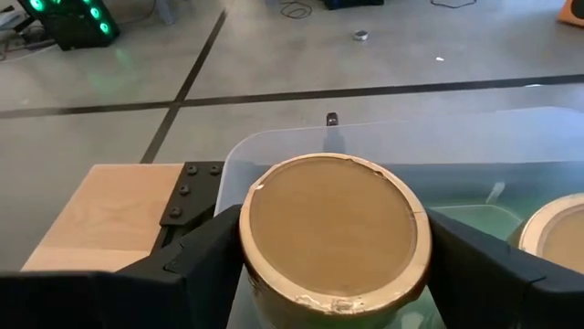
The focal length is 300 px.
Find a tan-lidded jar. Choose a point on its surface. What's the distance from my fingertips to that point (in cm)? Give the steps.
Where the fingertips would meet: at (322, 219), depth ≈ 11.0 cm
Tan-lidded jar: at (335, 228), depth ≈ 9.5 cm
Forward = object depth − fingertip depth = 9.5 − 11.0 = -1.5 cm
Right of the fingertips ≈ 0.3 cm
Down from the fingertips ≈ 0.0 cm
Total distance = √(forward² + right² + down²) = √((-1.5)² + 0.3² + 0.0²) = 1.5 cm
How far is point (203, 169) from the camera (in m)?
0.26
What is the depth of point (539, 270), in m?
0.06
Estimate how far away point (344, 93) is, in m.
1.75
